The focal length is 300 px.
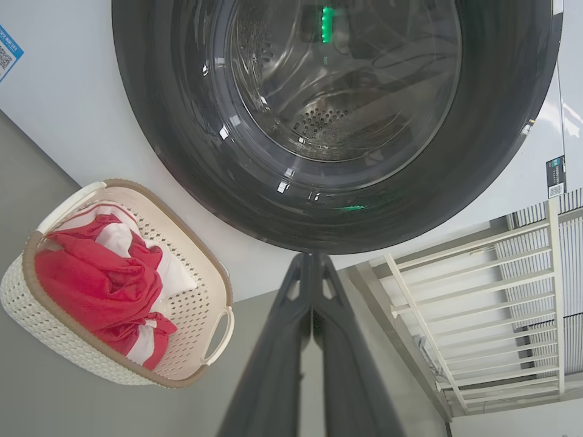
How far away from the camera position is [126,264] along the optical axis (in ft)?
1.400

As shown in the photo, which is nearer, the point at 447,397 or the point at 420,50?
the point at 420,50

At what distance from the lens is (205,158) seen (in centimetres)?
42.3

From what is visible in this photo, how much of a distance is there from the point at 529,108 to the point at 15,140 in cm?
73.1

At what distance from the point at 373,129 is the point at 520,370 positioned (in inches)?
111.12

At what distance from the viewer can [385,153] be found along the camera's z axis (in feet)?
1.382

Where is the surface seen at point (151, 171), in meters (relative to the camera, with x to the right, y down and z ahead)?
(-0.220, -0.073, 0.483)

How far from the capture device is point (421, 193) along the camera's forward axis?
40.7cm

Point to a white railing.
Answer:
(480, 288)

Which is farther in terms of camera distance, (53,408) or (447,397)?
(447,397)

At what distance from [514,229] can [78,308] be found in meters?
1.861

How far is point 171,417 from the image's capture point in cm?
51.8

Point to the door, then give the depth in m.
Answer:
(165, 121), 0.397 m

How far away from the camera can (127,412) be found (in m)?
0.463

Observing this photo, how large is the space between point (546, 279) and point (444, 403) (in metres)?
1.623

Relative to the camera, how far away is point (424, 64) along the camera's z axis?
356 millimetres

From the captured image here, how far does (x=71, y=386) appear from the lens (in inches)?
16.38

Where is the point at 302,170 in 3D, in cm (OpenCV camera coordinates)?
(1.9, -7.5, 47.1)
